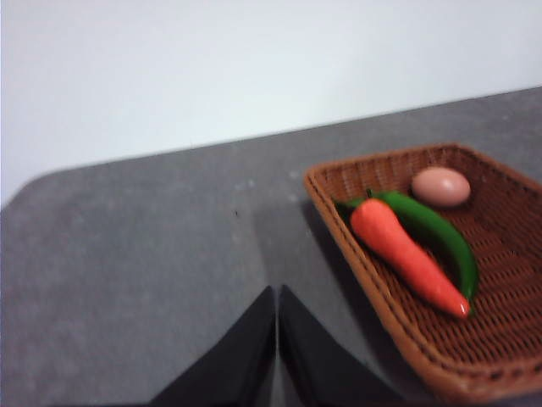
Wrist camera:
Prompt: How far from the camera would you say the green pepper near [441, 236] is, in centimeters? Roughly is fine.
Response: I'd estimate 34 centimeters.

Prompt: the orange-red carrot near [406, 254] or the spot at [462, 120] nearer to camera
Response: The orange-red carrot near [406, 254], by the look of it.

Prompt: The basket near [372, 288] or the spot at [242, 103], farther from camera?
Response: The farther one is the spot at [242, 103].

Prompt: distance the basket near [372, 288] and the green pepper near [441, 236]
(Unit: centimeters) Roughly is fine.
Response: Around 12 centimeters, point to point.

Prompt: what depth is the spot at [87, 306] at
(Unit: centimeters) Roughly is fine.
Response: About 37 centimeters.

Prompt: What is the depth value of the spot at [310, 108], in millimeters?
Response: 738 millimeters from the camera.

